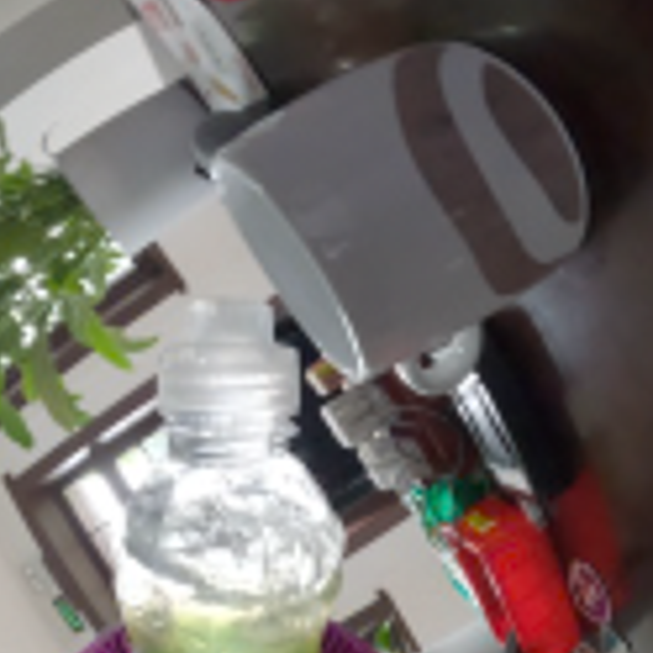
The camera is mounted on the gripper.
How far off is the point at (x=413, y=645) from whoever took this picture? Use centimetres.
292.2 centimetres.
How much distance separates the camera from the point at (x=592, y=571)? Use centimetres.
22.4 centimetres.
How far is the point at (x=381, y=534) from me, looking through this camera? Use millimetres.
3118 millimetres.
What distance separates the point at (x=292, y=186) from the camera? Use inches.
4.3 inches.
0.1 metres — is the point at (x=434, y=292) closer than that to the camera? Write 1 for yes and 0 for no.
0
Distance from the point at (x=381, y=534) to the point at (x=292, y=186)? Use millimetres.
3399 millimetres.
